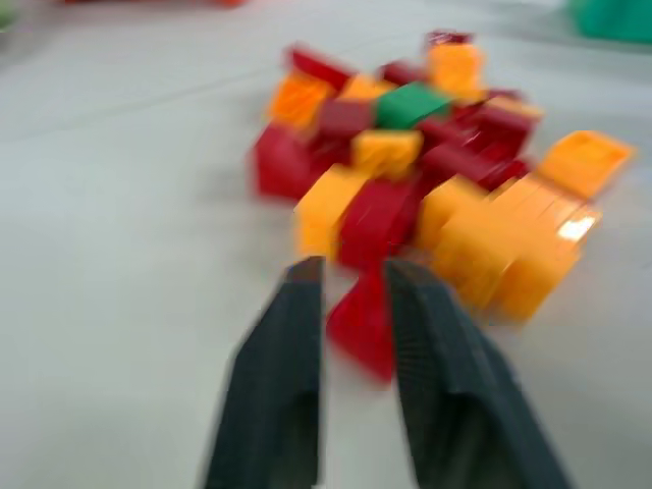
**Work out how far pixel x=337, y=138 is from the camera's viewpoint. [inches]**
8 inches

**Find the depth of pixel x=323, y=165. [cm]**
20 centimeters

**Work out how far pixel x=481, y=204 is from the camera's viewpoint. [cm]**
17 centimeters

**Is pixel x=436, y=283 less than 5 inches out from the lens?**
yes

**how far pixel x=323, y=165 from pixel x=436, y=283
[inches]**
5 inches

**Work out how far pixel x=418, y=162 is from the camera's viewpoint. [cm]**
20 centimeters

